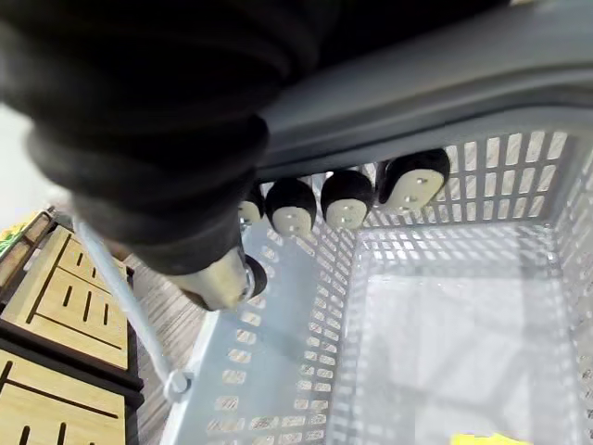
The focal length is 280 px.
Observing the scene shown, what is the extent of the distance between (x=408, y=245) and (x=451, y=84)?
31.8 centimetres

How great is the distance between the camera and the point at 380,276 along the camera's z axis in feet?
1.157

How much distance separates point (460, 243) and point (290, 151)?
1.033ft

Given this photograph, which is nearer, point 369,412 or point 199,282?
point 199,282

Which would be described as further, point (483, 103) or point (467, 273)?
point (467, 273)

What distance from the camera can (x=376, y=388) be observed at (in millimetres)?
296

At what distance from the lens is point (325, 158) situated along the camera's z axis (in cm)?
7.8

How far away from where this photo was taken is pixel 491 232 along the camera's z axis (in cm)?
30.7

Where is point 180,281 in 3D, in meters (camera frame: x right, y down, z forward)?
(-0.031, 0.014, 0.079)

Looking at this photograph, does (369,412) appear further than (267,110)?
Yes

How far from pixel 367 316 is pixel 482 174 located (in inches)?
7.55

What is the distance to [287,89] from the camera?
0.063 m

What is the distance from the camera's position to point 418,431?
0.874 feet

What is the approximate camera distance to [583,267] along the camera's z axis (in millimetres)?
209

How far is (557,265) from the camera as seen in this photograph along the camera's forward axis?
268mm

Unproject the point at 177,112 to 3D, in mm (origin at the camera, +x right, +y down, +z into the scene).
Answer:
(-19, -20, 47)

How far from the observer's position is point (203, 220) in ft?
0.204

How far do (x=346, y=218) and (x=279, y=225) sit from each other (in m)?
0.024

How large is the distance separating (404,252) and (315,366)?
177mm

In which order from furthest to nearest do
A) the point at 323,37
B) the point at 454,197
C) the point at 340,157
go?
1. the point at 454,197
2. the point at 340,157
3. the point at 323,37

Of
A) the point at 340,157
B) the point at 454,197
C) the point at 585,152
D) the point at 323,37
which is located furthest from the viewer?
the point at 454,197

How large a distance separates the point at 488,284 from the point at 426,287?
6.0cm

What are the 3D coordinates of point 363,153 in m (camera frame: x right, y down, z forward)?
(0.020, -0.021, 0.075)
